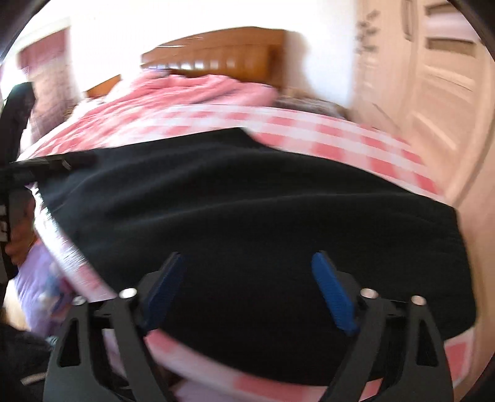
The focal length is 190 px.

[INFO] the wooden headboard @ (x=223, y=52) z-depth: 51.1 in
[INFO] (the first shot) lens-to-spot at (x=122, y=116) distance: 22.2 in
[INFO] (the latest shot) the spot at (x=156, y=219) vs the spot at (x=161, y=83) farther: the spot at (x=161, y=83)
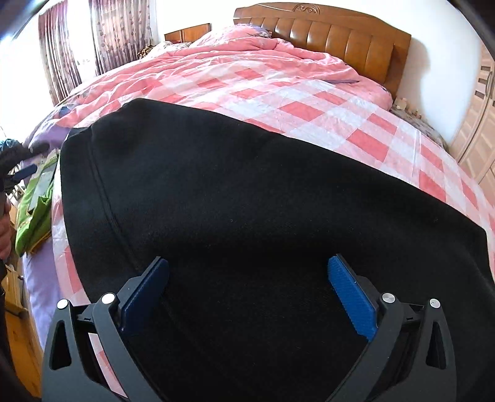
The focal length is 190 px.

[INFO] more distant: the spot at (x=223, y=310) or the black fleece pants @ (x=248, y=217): the black fleece pants @ (x=248, y=217)
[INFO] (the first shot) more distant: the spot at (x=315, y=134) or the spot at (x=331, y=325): the spot at (x=315, y=134)
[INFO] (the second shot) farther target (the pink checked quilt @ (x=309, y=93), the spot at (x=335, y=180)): the pink checked quilt @ (x=309, y=93)
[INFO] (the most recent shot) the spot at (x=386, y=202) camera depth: 5.1 in
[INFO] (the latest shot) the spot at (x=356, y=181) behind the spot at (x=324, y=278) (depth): 1.5 in
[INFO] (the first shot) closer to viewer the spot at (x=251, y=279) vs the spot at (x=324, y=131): the spot at (x=251, y=279)
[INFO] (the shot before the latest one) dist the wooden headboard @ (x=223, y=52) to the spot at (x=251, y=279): 72.5 in
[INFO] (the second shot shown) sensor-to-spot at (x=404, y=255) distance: 4.1 in
